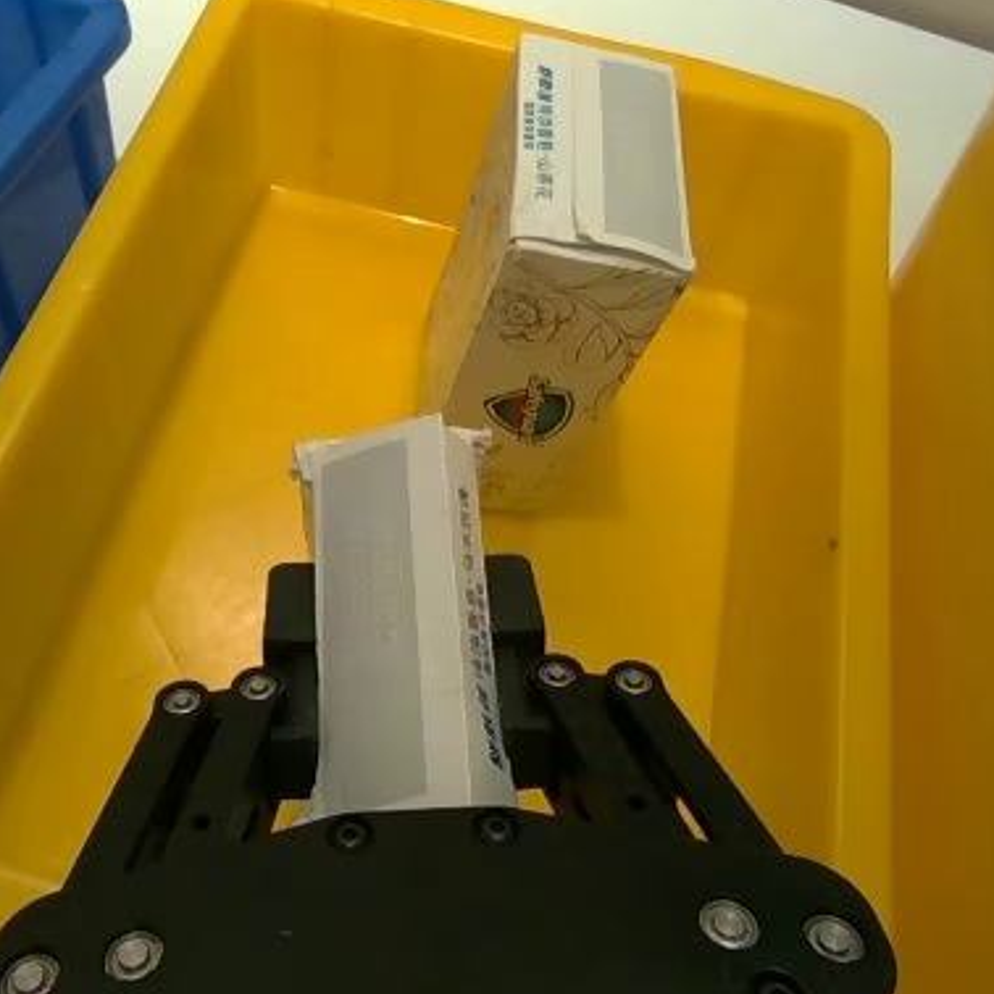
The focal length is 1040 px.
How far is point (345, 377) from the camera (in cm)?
28.7
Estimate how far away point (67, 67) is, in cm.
24.8
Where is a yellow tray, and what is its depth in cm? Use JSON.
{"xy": [38, 571], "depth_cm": 22.4}
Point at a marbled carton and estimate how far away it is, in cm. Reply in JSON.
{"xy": [403, 608], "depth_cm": 14.7}
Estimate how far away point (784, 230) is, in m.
0.282
